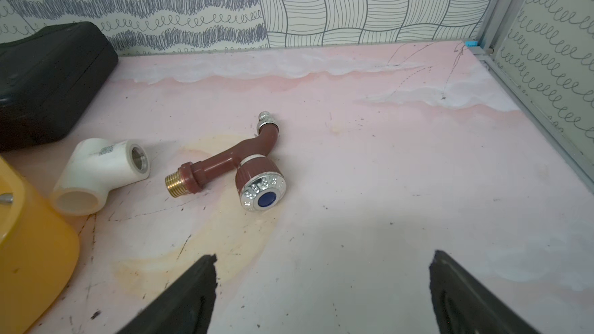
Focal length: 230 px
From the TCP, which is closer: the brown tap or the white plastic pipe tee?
The brown tap.

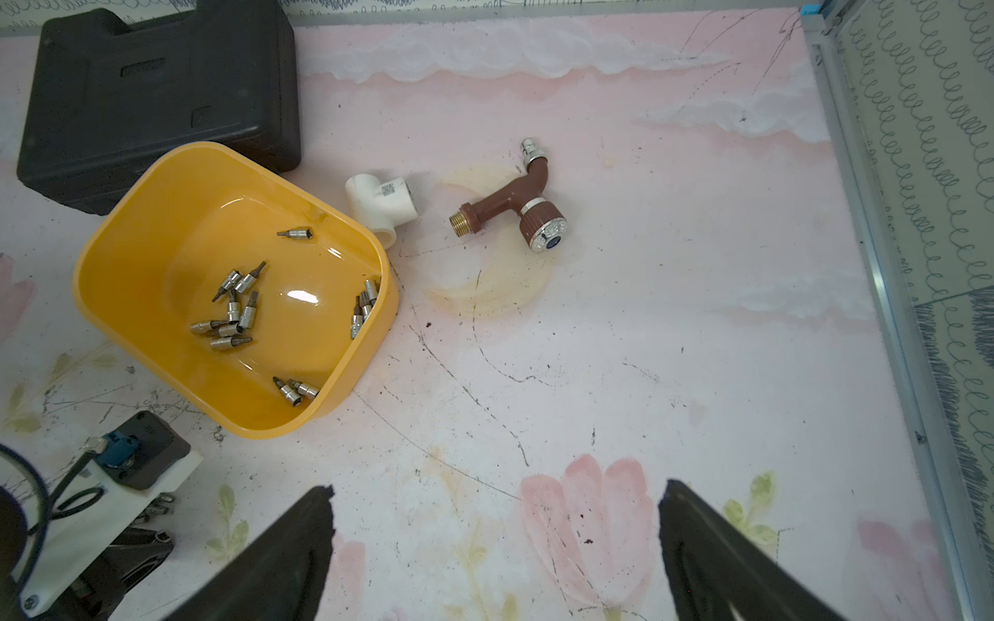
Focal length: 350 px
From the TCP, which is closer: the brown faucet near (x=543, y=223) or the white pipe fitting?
The brown faucet.

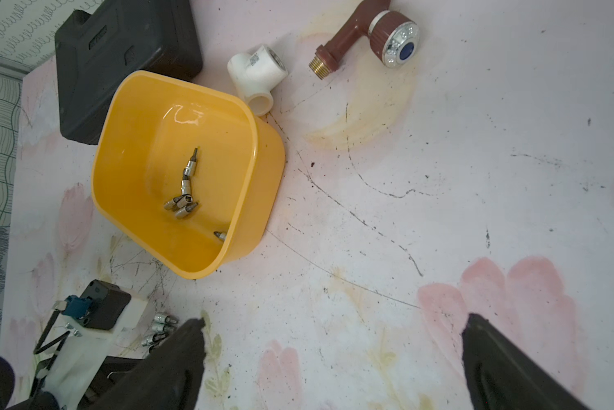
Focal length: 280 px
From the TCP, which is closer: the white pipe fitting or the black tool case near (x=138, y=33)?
The white pipe fitting.

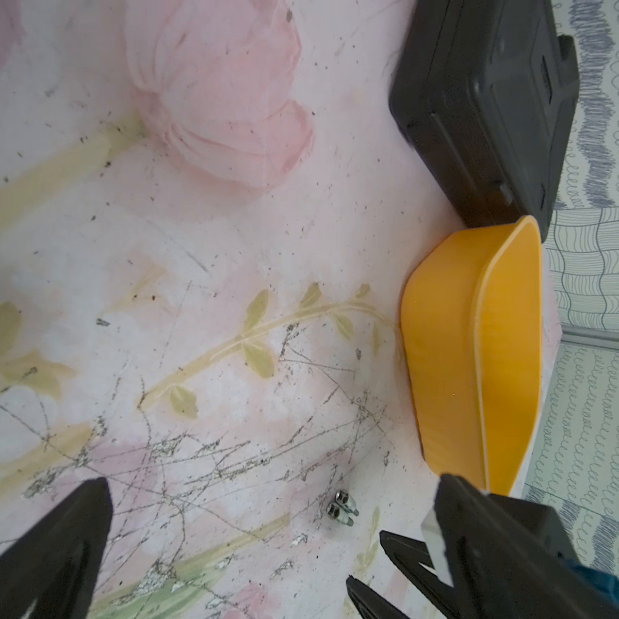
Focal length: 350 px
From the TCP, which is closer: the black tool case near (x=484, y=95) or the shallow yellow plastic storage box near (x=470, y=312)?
The shallow yellow plastic storage box.

